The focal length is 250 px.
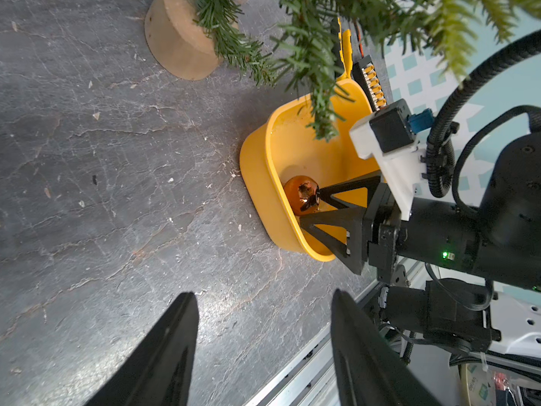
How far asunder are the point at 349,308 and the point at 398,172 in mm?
161

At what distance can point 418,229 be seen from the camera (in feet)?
0.762

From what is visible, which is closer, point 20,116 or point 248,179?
point 20,116

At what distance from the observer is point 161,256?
0.225 metres

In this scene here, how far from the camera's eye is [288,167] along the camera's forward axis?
35.8cm

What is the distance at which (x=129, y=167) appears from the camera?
0.705ft

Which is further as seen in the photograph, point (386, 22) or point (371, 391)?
point (386, 22)

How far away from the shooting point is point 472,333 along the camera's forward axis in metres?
0.364

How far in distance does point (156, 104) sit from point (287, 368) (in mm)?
308

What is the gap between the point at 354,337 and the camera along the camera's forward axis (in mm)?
75

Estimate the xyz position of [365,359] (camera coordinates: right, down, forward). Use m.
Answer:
(0.024, 0.037, 0.068)

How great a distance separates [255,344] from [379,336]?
240 mm

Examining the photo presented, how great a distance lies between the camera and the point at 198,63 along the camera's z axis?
0.799ft

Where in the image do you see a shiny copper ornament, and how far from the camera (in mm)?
(300, 200), 314 mm

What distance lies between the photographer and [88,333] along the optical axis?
0.599 feet

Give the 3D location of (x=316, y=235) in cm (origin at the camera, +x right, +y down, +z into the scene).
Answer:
(4.9, 3.3, 28.3)

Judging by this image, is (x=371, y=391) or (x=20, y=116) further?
(x=20, y=116)

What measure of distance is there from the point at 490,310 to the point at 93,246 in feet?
1.563
